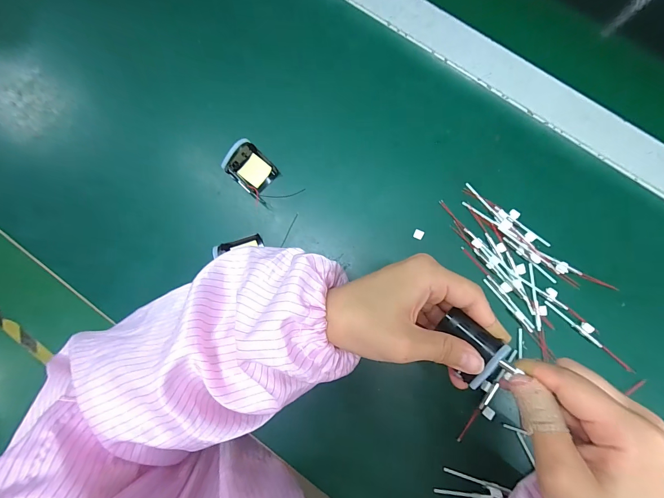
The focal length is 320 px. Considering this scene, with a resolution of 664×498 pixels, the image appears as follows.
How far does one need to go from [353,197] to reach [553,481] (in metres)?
0.246

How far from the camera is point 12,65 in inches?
12.56

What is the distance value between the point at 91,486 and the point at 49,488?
0.019 meters

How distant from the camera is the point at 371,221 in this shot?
1.012ft

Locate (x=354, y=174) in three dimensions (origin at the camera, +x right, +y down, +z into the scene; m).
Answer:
(0.022, -0.075, 0.318)

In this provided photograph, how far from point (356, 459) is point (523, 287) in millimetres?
222

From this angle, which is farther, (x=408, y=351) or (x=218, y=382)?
(x=218, y=382)

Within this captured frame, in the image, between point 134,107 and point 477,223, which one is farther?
point 134,107

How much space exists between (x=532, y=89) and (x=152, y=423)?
42.6 cm

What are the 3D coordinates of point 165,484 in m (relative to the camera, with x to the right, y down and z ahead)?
(-0.121, 0.171, 0.230)

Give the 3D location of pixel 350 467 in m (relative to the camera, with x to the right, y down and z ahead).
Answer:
(0.017, 0.202, 0.293)

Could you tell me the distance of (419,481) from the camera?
28.7 centimetres

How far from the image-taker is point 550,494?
16.8 cm

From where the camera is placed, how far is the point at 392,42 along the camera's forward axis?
32.2cm

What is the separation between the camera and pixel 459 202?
0.303 meters

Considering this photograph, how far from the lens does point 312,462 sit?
0.943 ft

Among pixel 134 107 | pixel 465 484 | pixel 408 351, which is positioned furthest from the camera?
pixel 134 107

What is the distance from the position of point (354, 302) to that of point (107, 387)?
6.54 inches

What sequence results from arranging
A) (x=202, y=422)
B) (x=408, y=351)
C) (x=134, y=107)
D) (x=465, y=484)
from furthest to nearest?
(x=134, y=107), (x=465, y=484), (x=202, y=422), (x=408, y=351)

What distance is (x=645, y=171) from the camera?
0.302 metres

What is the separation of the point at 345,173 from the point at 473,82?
156mm

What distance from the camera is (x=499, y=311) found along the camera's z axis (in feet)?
0.957

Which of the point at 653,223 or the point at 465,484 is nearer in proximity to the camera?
the point at 465,484
